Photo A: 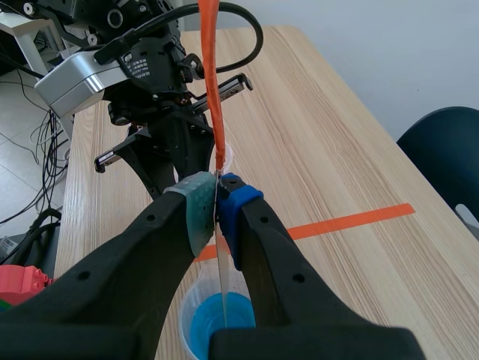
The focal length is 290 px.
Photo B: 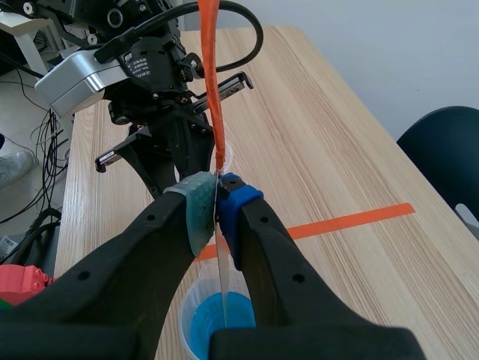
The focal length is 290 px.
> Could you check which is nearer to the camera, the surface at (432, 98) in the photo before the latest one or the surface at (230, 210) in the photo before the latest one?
The surface at (230, 210) in the photo before the latest one.
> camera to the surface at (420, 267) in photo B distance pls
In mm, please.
407 mm.
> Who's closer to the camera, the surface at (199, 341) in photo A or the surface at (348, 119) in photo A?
The surface at (199, 341) in photo A.
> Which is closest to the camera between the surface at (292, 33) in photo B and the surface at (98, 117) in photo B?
The surface at (98, 117) in photo B.
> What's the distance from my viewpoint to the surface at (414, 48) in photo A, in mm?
844 mm.
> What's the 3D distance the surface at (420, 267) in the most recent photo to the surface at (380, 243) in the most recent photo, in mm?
59 mm.
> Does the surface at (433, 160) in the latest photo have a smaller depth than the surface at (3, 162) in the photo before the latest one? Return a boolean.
True
